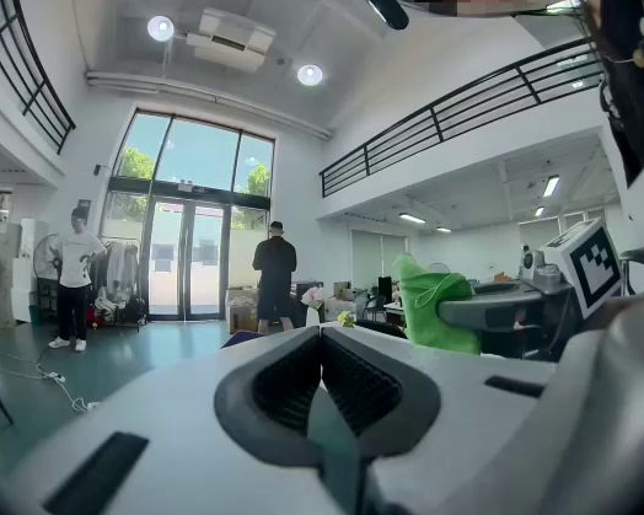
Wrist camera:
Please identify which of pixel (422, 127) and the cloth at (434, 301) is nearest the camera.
cloth at (434, 301)

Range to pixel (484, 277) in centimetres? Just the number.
513

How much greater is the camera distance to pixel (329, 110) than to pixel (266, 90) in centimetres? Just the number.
76

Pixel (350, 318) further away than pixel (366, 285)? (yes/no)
No

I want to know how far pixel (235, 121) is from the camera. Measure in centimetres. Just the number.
333

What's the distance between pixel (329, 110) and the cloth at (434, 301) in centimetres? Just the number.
551

